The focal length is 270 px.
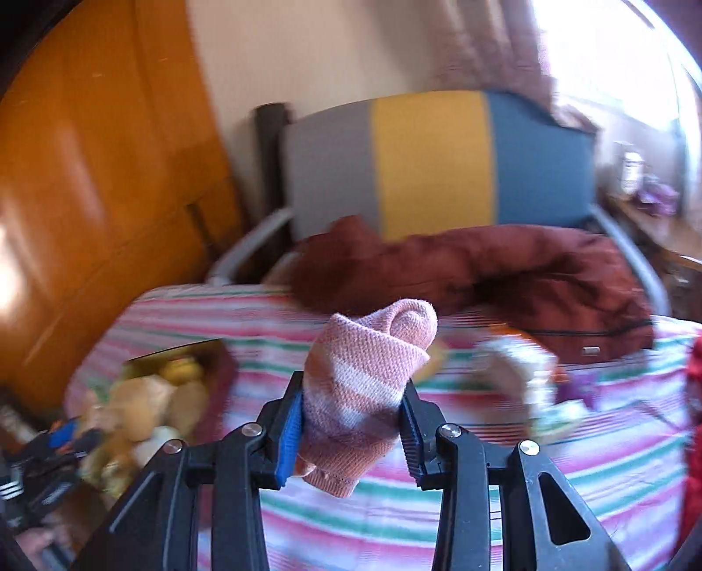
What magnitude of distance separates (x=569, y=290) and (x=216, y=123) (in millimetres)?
1684

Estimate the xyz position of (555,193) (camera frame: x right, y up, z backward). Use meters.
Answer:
(0.645, 0.348, -0.607)

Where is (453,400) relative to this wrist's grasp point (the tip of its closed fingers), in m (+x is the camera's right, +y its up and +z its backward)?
(0.122, -0.077, -0.161)

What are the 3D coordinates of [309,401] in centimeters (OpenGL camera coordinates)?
(-1.6, -3.8, -10.0)

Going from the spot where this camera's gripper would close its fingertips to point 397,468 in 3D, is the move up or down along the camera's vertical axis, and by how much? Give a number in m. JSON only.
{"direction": "down", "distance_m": 0.134}

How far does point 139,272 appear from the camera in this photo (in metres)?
0.873

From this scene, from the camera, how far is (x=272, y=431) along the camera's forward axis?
76 mm

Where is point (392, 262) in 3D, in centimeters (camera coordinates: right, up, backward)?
(5.6, 5.5, -34.5)

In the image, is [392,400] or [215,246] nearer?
[392,400]

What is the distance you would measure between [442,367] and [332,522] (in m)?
0.229

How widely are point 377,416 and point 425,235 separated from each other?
12.55 inches

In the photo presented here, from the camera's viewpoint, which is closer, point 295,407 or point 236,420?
point 295,407

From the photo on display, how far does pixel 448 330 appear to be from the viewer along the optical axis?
373 millimetres

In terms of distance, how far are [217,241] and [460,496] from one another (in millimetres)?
1477

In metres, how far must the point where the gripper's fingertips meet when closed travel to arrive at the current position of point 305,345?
0.289

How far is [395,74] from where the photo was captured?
759 mm

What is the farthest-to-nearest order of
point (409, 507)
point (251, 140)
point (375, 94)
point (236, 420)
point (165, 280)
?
point (251, 140) → point (165, 280) → point (375, 94) → point (236, 420) → point (409, 507)

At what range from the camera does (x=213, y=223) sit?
1.244 meters

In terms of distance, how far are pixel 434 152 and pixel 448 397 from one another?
0.751 meters

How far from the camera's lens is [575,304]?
0.916 feet

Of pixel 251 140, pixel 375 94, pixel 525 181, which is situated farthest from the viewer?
pixel 251 140

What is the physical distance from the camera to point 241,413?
33.0 centimetres

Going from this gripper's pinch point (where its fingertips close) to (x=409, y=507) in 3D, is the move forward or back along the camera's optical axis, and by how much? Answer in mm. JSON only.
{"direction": "forward", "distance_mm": 77}

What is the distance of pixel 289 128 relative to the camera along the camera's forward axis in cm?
91.8

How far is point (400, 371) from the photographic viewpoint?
99 mm

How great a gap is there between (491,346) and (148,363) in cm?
55.2
